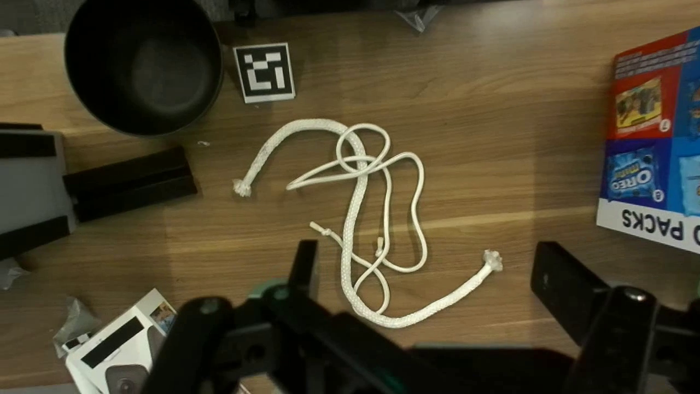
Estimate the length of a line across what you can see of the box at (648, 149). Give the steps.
True size ~ 23.5 cm
Opposite edges: (648, 44), (648, 238)
Size in the image = 238 - 44 = 194 px
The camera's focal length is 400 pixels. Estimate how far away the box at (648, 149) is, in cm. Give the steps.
Distance from the camera = focal length * true size / size in the image = 400 * 23.5 / 194 = 48.5 cm
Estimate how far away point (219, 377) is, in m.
0.10
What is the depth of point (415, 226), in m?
0.56
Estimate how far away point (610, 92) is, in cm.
54.0
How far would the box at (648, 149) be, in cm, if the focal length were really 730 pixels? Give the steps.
Distance from the camera = focal length * true size / size in the image = 730 * 23.5 / 194 = 88.4 cm
